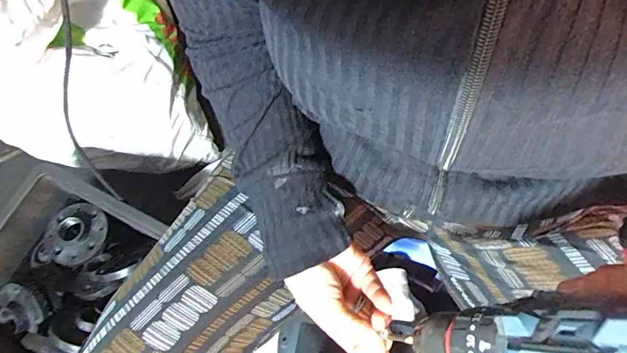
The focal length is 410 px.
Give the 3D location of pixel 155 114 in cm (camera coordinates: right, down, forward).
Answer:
(-28.9, -11.3, 75.2)

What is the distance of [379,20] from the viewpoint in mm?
177

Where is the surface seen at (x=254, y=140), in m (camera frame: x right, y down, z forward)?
(-0.051, -0.031, 0.358)

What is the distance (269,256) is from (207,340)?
100mm

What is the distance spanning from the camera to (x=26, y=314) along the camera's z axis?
1.950 feet

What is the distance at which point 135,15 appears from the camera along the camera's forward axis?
2.429ft

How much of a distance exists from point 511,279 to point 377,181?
0.667 ft

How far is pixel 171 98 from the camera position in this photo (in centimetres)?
76.8

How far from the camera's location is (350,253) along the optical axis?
373 millimetres

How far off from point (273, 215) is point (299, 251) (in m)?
0.04

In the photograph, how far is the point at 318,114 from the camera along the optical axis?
1.093 ft

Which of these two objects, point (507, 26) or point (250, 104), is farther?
point (250, 104)

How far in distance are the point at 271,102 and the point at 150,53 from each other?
48.1cm

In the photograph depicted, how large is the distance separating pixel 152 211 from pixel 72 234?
0.13 metres

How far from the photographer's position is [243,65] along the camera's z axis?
35.5cm

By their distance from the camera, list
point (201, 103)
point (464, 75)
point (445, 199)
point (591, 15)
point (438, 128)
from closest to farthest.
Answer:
1. point (591, 15)
2. point (464, 75)
3. point (438, 128)
4. point (445, 199)
5. point (201, 103)

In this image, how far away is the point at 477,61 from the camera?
0.552ft

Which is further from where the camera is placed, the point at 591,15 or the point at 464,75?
the point at 464,75

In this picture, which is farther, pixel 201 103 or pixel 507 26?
pixel 201 103

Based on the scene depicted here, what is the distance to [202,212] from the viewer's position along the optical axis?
413 mm

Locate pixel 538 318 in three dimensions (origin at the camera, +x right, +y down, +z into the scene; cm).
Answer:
(10.8, 6.8, 19.7)

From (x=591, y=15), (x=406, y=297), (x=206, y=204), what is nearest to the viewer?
(x=591, y=15)

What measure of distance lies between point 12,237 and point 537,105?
0.72m
